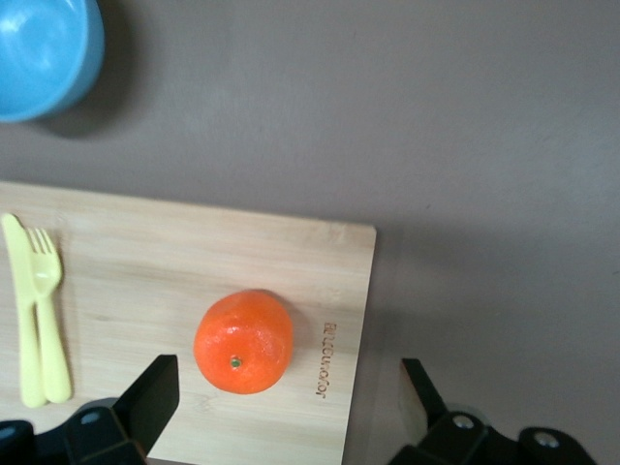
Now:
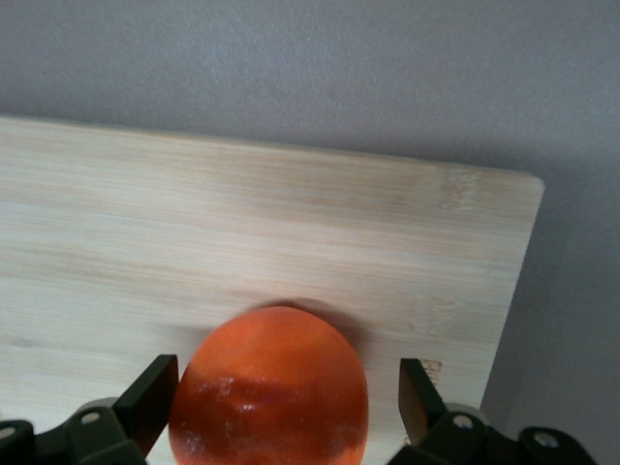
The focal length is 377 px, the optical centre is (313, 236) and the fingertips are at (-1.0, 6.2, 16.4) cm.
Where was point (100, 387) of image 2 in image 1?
[145, 345]
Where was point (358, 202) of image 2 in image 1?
[289, 239]
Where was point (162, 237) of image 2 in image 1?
[189, 256]
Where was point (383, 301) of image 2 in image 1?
[304, 290]
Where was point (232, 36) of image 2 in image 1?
[229, 158]
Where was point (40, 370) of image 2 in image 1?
[110, 335]
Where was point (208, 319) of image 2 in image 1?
[211, 301]
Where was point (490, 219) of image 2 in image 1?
[353, 247]
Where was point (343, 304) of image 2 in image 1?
[283, 292]
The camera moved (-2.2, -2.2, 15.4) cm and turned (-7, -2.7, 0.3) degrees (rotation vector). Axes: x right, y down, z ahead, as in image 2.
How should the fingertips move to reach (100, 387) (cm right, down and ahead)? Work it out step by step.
Match in image 1: (145, 345)
Lens distortion: small
Corrected for the turn = (145, 345) rotated by (7, 2.7, -0.3) degrees = (170, 296)
Disparity in y = 296 − 387 = -91 px
Pixels from centre = 296 − 236 = 60 px
Depth = (focal length × move down − pixels from centre × move ahead) ÷ disparity = (377 × (-2.2) − 60 × 15.4) ÷ (-91) = (-829.4 − 924) ÷ (-91) = -1753.4 ÷ (-91) = 19.3 cm
Right of the camera ≈ -11.1 cm
Down from the camera ≈ 7.8 cm
Offset = (right, down, depth) − fingertips = (-11.1, 7.8, 19.3) − (-1.0, 6.2, 16.4) = (-10.1, 1.6, 2.9) cm
If I closed now, would that point be between the fingertips? no
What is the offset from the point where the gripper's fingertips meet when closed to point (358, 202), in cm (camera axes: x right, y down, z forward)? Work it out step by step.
Match in image 1: (289, 239)
Lens distortion: small
Corrected for the turn = (289, 239) rotated by (7, 2.7, -0.3) degrees = (307, 193)
Disparity in x = 307 − 358 = -51 px
Pixels from centre = 307 − 313 = -6 px
Depth = (focal length × move right − pixels from centre × move ahead) ÷ disparity = (377 × (-2.2) − (-6) × 15.4) ÷ (-51) = (-829.4 − (-92.4)) ÷ (-51) = -737 ÷ (-51) = 14.5 cm
Right of the camera = (x − centre x) × depth ÷ focal length = (358 − 313) × 14.5 ÷ 377 = 1.7 cm
Down from the camera = (y − centre y) × depth ÷ focal length = (202 − 236) × 14.5 ÷ 377 = -1.3 cm
Offset = (right, down, depth) − fingertips = (1.7, -1.3, 14.5) − (-1.0, 6.2, 16.4) = (2.7, -7.5, -1.9) cm
If I closed now, would that point be between the fingertips? no
